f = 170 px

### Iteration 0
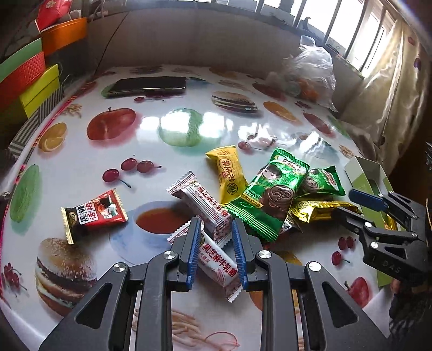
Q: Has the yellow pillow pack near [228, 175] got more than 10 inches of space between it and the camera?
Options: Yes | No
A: No
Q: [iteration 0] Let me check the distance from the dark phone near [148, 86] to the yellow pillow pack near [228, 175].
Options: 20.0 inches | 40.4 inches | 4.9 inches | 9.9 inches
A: 9.9 inches
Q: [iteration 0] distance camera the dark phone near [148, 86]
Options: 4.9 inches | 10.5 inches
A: 10.5 inches

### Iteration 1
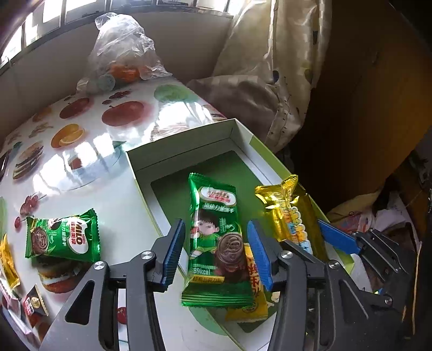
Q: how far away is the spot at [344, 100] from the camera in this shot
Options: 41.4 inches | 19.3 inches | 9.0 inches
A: 19.3 inches
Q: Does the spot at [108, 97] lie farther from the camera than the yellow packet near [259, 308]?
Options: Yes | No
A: Yes
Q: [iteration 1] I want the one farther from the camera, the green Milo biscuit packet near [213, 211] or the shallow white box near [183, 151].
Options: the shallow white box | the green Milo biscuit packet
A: the shallow white box
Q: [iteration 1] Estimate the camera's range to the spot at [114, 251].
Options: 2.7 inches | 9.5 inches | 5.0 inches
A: 5.0 inches
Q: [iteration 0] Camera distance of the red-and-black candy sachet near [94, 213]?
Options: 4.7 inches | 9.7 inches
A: 4.7 inches
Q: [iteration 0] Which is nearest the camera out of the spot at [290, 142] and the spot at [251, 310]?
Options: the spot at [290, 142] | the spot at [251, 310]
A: the spot at [251, 310]
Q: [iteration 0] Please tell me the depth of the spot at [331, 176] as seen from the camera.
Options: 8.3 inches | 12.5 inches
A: 8.3 inches
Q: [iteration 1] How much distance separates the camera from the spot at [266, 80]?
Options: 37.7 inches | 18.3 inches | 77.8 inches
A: 18.3 inches
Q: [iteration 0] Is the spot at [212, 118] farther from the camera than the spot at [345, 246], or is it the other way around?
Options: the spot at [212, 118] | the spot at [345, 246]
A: the spot at [212, 118]
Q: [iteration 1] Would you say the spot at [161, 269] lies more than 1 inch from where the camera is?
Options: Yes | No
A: Yes
